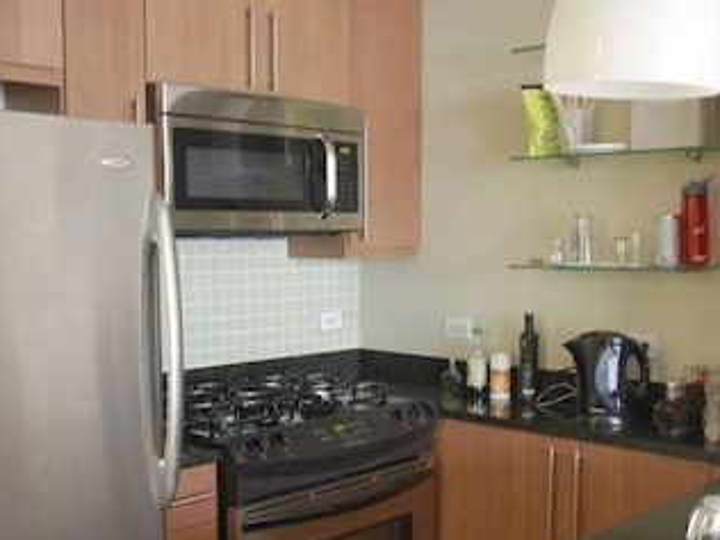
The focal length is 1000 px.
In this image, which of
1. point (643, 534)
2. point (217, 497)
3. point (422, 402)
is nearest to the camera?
point (643, 534)

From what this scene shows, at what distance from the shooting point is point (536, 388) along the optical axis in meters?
3.32

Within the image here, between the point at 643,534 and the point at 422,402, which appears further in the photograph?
the point at 422,402

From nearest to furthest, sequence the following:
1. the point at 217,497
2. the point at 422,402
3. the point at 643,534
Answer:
the point at 643,534 < the point at 217,497 < the point at 422,402

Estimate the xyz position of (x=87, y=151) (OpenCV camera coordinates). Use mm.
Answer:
(-568, -245, 2166)

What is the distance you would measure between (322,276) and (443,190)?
1.82 ft

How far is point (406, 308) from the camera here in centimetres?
375

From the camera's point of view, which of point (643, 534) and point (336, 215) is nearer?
point (643, 534)

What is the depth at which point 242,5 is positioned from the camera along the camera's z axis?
301cm

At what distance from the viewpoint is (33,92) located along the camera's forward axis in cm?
274

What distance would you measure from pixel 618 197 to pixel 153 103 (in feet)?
4.75

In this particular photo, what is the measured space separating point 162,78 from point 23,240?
895mm

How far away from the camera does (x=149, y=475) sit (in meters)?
2.28

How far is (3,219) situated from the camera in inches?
79.6

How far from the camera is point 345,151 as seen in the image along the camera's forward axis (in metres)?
3.26

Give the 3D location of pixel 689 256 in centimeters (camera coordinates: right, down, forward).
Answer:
(96, -4, 287)

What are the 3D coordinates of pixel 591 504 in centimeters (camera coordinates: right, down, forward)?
(65, 66, 274)

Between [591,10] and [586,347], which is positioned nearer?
[591,10]

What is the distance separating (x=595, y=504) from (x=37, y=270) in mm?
1600

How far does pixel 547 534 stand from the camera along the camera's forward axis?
2846 millimetres

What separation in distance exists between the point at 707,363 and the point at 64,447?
1889 mm

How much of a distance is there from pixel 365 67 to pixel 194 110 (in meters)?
0.80

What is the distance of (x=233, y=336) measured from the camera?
135 inches
